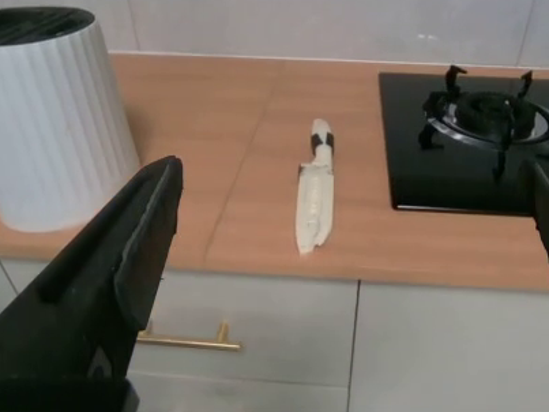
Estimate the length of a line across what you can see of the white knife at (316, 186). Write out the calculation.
Real span ≈ 4.0 cm
Opposite edges: (299, 186), (333, 186)
Span in pixels = 333 − 299 = 34 px
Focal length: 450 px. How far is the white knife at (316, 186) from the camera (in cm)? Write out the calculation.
Distance = focal length × real span ÷ span in pixels = 450 × 4.0 ÷ 34 = 52.9 cm
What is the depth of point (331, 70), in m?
0.846
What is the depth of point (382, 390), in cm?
56.7
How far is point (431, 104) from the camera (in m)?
0.692
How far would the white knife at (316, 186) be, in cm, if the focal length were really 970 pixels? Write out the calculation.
Distance = focal length × real span ÷ span in pixels = 970 × 4.0 ÷ 34 = 114.1 cm
